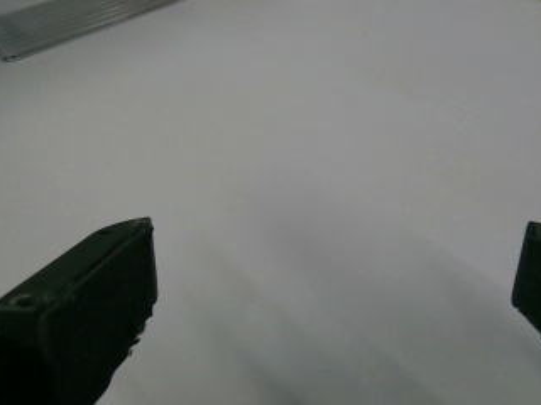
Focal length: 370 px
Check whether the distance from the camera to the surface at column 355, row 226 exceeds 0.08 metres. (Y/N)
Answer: Y
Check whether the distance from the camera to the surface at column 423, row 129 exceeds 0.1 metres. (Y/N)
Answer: Y
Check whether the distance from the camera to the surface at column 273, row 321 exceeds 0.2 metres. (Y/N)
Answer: N
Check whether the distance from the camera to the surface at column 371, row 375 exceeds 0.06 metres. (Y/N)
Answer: Y
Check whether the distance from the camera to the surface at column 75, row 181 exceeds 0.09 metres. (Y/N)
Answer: Y
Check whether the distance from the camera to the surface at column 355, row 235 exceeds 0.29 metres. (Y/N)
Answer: N
